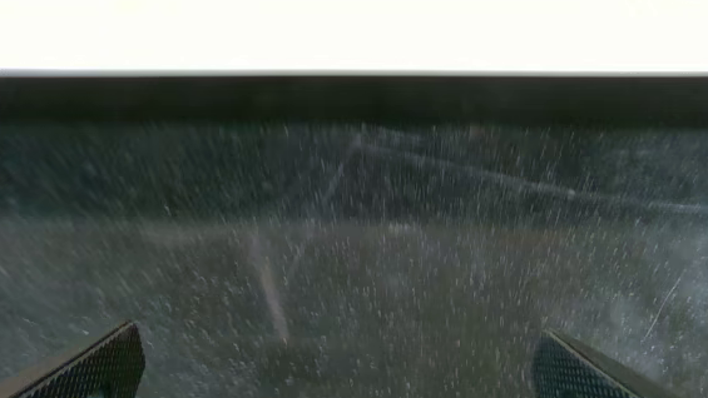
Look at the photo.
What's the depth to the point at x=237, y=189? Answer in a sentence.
The point at x=237, y=189 sits 282 mm from the camera.
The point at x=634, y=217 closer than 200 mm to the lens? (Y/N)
N
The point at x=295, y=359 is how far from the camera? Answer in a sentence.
The estimated depth of the point at x=295, y=359 from the camera is 206 mm.
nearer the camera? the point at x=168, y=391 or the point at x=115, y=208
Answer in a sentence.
Of the point at x=168, y=391 and the point at x=115, y=208, the lower depth value goes to the point at x=168, y=391.
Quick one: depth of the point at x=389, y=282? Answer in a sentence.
The point at x=389, y=282 appears at a camera distance of 235 mm.
